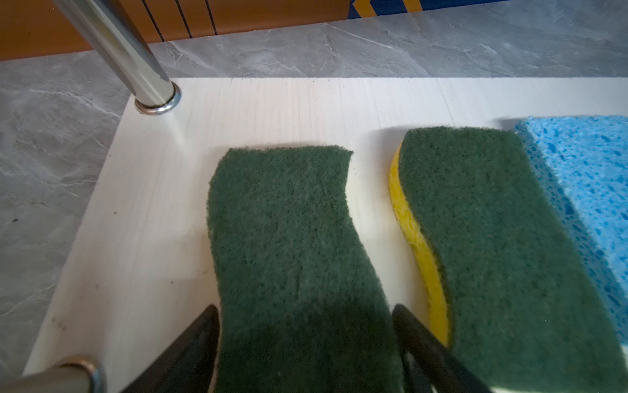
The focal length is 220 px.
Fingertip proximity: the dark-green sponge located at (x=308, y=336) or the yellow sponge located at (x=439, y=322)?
dark-green sponge

